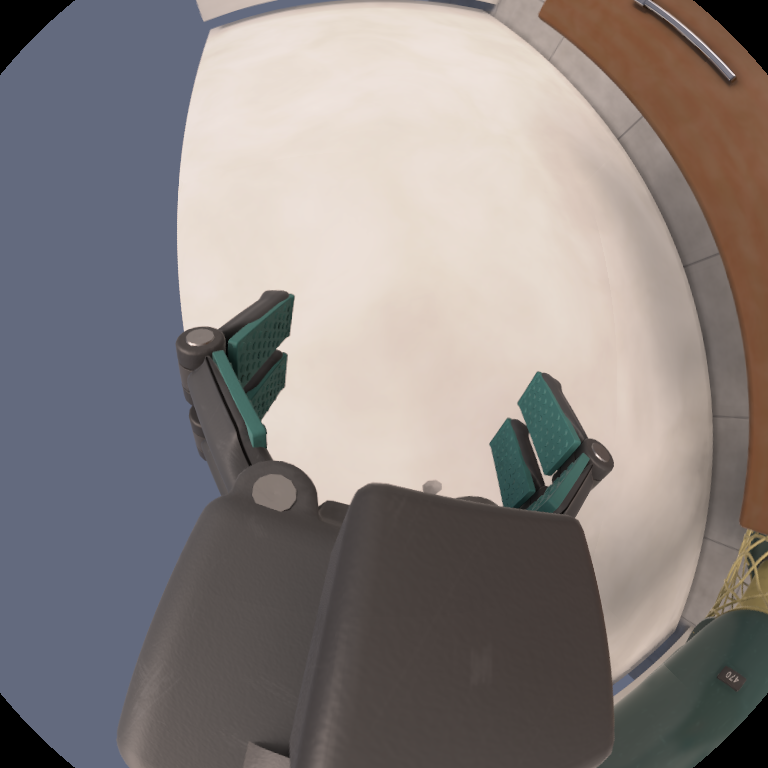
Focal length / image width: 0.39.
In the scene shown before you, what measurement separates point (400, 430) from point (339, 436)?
11.3 centimetres

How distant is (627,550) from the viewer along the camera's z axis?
1.952 ft

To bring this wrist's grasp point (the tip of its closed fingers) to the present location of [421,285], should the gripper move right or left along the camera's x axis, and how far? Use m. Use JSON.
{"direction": "right", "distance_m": 0.063}

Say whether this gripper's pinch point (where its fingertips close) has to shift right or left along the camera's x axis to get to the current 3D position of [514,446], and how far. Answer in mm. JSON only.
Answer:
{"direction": "right", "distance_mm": 51}

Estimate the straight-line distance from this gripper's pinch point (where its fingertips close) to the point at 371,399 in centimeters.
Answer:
41.0

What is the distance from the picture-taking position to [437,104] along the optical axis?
1.905ft

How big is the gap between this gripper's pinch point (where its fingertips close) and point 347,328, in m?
0.426

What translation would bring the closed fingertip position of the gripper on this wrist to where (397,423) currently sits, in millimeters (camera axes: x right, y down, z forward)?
(15, 76, 410)

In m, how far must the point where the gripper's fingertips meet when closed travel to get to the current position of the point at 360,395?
0.410

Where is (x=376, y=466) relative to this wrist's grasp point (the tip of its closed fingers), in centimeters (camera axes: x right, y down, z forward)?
(-2.4, 15.7, 40.4)

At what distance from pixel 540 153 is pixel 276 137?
2.429 feet

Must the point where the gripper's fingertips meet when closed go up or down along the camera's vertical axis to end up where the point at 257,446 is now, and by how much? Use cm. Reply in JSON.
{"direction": "down", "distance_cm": 1.6}

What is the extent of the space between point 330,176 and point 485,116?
538 mm

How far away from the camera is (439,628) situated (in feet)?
0.060

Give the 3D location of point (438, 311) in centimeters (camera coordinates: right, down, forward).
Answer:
(10.6, -14.1, 55.8)

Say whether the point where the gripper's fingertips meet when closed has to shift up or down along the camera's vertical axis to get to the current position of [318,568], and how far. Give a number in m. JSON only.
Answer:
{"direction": "down", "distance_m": 0.030}

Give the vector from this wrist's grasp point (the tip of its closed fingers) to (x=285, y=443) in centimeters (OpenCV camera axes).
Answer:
(-19.4, 11.4, 39.1)

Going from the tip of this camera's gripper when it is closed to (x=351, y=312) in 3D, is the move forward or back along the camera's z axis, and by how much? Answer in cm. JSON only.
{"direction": "forward", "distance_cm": 40.8}

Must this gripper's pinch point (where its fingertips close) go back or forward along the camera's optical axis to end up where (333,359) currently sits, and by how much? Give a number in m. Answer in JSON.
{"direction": "forward", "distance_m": 0.403}

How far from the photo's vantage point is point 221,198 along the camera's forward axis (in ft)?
1.723
